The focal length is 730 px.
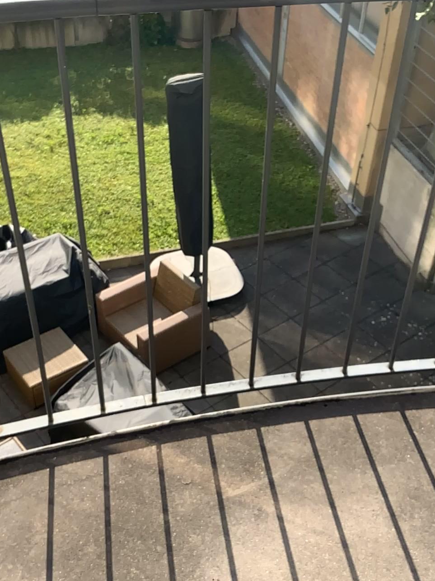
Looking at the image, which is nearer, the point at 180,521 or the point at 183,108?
the point at 183,108

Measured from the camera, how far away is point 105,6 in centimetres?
121

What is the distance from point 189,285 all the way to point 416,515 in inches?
28.8

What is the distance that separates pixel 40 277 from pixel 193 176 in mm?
379

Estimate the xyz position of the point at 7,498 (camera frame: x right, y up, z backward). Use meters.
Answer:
(-0.47, -0.47, -1.62)

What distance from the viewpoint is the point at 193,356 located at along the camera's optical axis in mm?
1784

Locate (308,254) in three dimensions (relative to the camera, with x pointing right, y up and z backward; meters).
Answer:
(0.21, 0.08, -1.69)

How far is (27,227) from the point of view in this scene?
1.58m

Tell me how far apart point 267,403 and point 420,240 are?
1.83 ft

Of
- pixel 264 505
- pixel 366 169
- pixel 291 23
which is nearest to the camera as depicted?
pixel 291 23

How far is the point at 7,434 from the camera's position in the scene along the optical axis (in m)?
1.74

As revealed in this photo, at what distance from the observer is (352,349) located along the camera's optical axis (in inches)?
70.5

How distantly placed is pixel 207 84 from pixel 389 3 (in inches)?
14.5

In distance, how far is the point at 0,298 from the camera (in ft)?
4.95

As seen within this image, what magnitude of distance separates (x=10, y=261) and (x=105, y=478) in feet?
1.84

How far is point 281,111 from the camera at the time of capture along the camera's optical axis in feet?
4.61

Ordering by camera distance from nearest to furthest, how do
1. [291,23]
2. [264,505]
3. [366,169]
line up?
[291,23]
[366,169]
[264,505]

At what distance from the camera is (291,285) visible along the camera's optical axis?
171 cm

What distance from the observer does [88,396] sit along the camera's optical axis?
1.78 m

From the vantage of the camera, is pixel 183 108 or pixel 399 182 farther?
pixel 399 182

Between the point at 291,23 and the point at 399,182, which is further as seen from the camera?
the point at 399,182

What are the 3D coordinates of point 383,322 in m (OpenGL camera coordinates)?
(0.40, -0.08, -1.74)

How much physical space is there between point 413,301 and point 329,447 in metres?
0.41
